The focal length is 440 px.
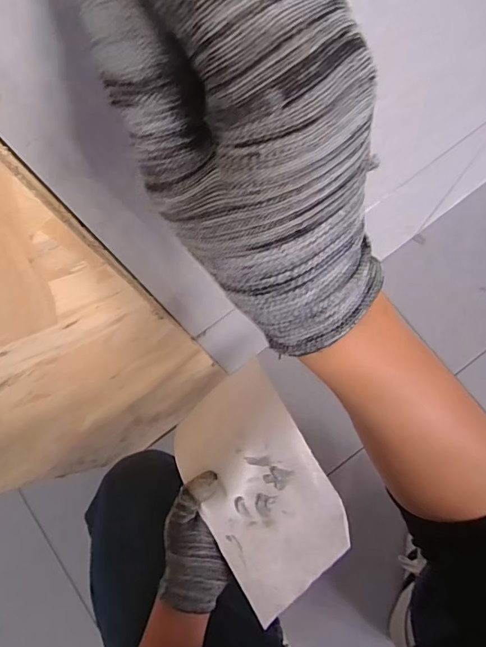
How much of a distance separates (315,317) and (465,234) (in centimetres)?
87.7

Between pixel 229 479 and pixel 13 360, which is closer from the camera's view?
pixel 13 360

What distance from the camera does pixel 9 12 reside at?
111 millimetres

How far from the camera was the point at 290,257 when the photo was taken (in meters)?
0.134

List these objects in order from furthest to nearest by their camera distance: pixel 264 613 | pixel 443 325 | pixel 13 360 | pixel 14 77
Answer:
pixel 443 325, pixel 264 613, pixel 13 360, pixel 14 77

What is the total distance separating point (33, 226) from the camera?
15.9 centimetres

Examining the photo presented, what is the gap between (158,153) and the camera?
12.4 centimetres

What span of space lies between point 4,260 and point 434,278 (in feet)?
2.854

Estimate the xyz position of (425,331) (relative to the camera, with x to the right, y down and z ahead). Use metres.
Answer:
(0.353, 0.016, 0.851)

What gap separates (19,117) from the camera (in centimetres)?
13.5

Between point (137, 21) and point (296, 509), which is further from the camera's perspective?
point (296, 509)

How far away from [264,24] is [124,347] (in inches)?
10.36

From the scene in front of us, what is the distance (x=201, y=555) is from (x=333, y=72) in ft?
1.361

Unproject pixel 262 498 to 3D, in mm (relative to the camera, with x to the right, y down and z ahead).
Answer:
(19, 171, 430)

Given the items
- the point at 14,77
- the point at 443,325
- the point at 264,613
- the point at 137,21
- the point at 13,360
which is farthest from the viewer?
the point at 443,325

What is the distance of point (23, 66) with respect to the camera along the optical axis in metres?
0.124

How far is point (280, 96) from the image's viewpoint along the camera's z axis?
0.101 m

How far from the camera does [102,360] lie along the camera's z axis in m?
0.320

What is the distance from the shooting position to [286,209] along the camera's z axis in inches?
4.77

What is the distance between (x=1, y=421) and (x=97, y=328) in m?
0.095

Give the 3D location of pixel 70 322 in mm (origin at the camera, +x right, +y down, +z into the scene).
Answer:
(-93, 0, 238)

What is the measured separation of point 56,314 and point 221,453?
10.23 inches

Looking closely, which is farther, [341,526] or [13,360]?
[341,526]
